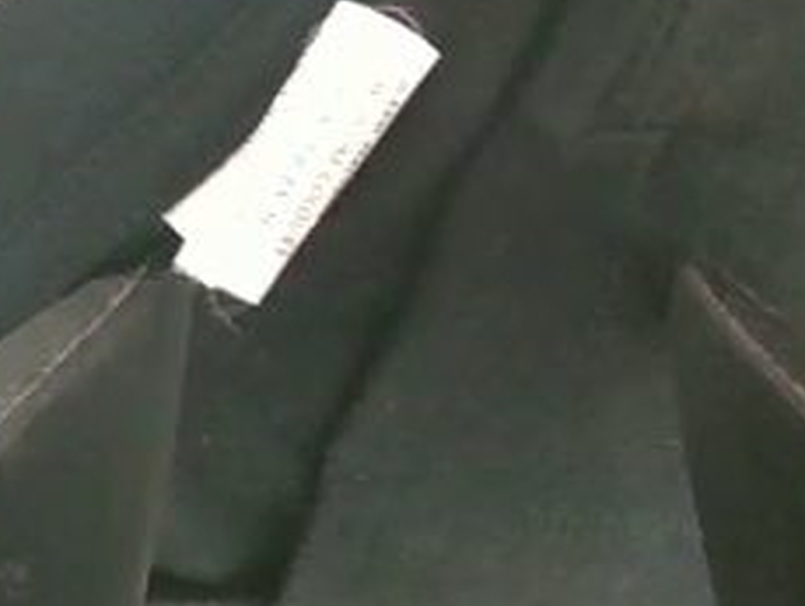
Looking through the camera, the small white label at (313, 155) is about 13.8 centimetres away.
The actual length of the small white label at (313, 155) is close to 3.5 centimetres.
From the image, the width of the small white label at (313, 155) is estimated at 1.1 centimetres.
